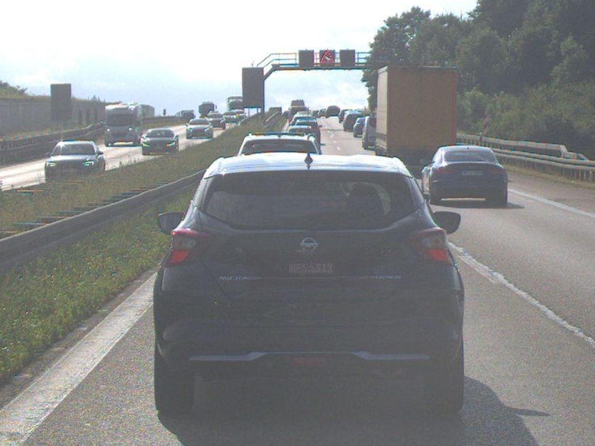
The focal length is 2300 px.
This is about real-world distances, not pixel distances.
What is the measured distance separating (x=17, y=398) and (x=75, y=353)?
9.96 ft

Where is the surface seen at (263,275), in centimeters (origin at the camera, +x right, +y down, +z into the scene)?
(-18, 28, 1232)

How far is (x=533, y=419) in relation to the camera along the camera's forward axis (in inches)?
512

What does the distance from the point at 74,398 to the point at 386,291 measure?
2545 millimetres

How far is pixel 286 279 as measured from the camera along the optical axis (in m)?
12.3

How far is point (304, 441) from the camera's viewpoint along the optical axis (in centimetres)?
1193

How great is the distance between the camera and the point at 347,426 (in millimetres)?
12598

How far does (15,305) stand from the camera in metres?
15.9

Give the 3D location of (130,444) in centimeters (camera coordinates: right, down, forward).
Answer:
(-85, 113, 1184)

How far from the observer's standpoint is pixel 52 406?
533 inches

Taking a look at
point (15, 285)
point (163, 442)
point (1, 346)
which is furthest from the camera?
point (15, 285)

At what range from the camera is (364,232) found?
485 inches

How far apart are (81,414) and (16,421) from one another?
19.5 inches

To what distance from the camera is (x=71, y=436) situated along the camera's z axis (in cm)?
1221

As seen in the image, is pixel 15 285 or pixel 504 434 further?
pixel 15 285

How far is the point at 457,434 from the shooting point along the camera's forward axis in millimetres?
12303

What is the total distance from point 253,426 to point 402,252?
4.11 feet

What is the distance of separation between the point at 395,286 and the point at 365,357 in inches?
16.1

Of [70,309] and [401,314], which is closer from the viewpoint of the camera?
[401,314]

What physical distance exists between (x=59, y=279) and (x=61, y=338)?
283 centimetres

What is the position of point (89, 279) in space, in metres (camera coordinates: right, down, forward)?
(-1.89, 0.51, 21.03)

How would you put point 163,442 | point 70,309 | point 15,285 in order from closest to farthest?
point 163,442, point 15,285, point 70,309
